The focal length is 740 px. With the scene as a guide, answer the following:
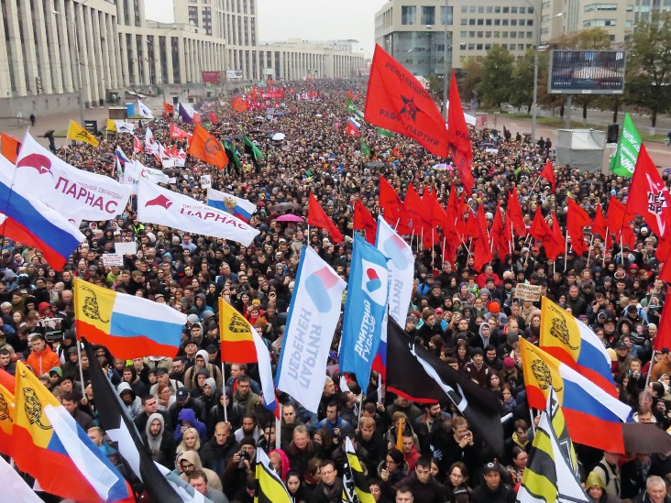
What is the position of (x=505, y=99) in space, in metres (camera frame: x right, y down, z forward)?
(15.21, -13.61, 65.20)

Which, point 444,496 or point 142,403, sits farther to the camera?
point 142,403

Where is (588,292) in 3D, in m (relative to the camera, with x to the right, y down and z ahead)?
(3.76, 0.61, 10.76)

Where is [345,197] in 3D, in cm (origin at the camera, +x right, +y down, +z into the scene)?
(26, -144, 1962)

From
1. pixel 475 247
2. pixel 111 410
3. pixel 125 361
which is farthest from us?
pixel 475 247

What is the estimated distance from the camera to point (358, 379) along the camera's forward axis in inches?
250

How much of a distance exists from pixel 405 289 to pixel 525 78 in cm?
5140

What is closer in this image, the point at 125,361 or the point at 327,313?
the point at 327,313

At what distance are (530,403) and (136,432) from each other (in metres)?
3.16

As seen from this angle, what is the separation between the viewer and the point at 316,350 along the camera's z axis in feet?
21.2

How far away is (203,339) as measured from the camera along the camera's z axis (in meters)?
9.28

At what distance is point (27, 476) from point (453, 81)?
7.63 m

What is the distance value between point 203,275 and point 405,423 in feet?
20.5

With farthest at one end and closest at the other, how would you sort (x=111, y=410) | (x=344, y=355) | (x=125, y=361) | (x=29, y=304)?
(x=29, y=304) > (x=125, y=361) > (x=344, y=355) > (x=111, y=410)

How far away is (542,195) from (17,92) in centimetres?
4824

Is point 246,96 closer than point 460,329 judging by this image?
No

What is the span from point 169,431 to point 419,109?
6152 millimetres

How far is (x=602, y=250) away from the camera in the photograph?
13351mm

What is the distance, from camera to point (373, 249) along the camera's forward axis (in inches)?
273

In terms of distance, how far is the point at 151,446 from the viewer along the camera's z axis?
6.68 m

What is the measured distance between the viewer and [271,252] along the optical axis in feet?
44.0

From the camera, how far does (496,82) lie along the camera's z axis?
6382 cm

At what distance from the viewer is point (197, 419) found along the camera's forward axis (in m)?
7.22
